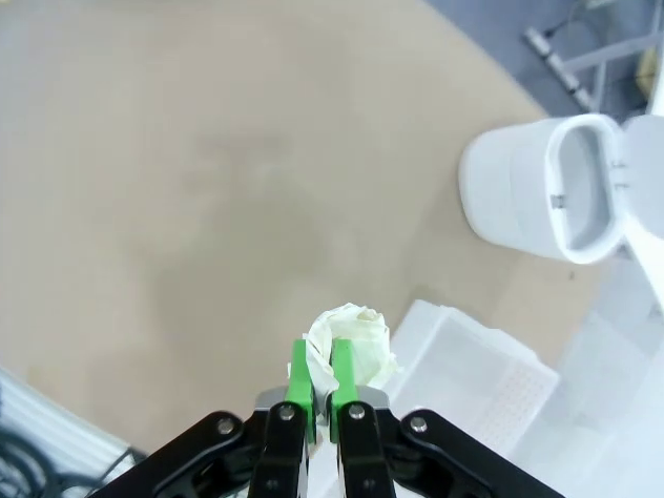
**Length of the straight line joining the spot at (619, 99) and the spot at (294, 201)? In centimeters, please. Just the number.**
207.0

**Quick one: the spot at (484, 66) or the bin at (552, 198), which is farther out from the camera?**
spot at (484, 66)

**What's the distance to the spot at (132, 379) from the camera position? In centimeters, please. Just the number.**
34.4

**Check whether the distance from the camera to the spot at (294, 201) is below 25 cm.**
Nope.

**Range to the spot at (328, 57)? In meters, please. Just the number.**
0.340

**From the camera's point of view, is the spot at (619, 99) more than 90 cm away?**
Yep.

